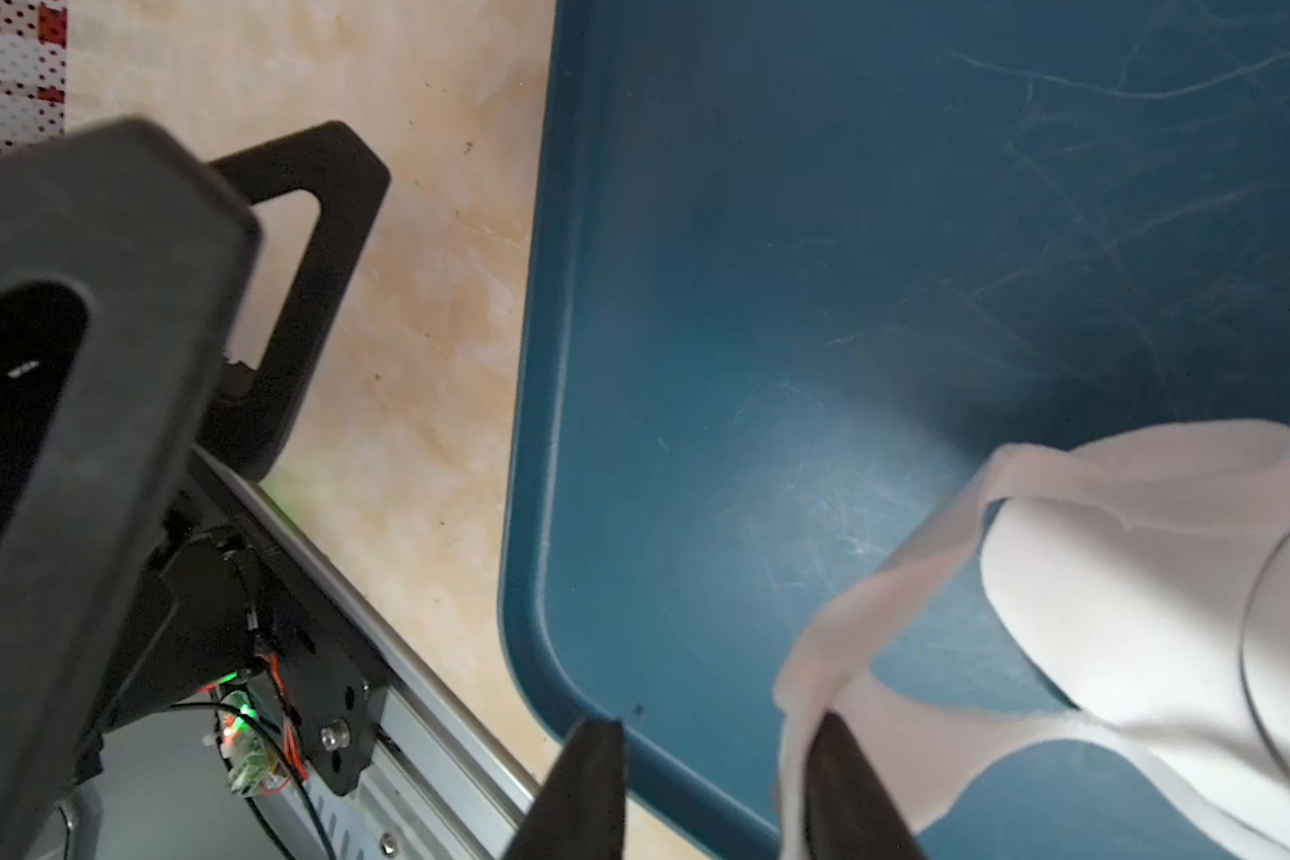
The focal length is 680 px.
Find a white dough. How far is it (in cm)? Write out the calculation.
Location: (1140, 607)
Edges: (1219, 421), (1221, 847)
Span in pixels = sqrt((1221 - 1219)^2 + (847 - 421)^2) = 426 px
Real span ≈ 7.5 cm
Depth = focal length * real span / span in pixels = 680 * 7.5 / 426 = 12.0 cm
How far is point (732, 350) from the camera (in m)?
0.179
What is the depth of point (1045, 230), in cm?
13.9
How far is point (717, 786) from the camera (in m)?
0.198
